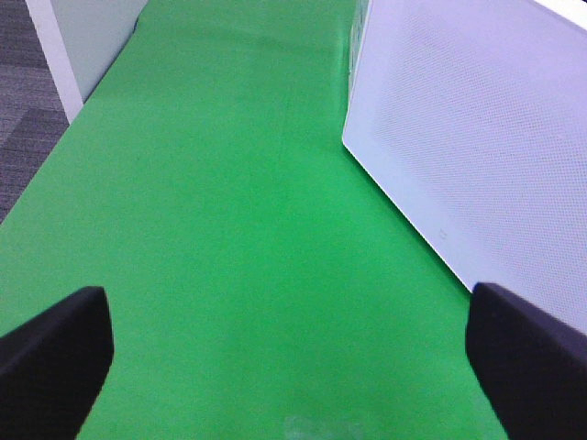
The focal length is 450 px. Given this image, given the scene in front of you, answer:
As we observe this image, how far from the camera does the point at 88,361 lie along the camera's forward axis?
10.7 centimetres

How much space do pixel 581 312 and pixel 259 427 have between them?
247 millimetres

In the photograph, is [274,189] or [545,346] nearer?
[545,346]

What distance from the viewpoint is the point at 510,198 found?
13.44 inches

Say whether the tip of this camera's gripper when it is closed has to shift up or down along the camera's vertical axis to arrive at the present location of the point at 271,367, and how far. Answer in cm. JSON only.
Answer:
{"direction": "down", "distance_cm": 10.5}

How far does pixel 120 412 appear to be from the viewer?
34.6cm

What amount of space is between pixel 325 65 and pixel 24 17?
2.059 m

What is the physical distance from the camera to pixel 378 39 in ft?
1.365

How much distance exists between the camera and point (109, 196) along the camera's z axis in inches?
19.10

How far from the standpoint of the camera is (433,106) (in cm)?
38.0

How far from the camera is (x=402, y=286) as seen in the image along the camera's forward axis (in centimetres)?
42.5

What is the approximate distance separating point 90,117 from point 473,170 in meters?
0.453

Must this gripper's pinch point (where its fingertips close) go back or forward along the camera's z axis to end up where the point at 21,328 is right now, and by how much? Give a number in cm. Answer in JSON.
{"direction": "back", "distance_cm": 2.7}

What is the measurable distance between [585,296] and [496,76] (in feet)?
0.536

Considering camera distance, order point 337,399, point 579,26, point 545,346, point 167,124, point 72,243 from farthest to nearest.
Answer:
point 167,124 > point 72,243 > point 337,399 > point 579,26 > point 545,346

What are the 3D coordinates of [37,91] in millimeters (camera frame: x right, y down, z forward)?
(-983, -420, 1765)

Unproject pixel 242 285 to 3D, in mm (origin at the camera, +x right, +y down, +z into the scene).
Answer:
(-46, 79, 420)

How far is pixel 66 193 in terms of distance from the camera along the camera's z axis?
0.485 metres

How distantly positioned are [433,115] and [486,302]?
0.976ft

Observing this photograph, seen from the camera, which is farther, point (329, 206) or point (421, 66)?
point (329, 206)

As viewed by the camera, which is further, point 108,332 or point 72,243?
point 72,243

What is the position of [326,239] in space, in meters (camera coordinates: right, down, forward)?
(0.036, 0.040, 0.457)

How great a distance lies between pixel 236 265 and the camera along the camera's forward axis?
17.10 inches

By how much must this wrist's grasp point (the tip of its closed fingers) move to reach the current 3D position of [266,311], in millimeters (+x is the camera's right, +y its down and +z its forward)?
(-23, 68, 283)

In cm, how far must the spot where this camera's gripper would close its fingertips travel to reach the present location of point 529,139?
25.9

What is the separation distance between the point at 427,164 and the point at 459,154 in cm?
4.2

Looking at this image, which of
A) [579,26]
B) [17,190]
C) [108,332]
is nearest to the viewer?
[108,332]
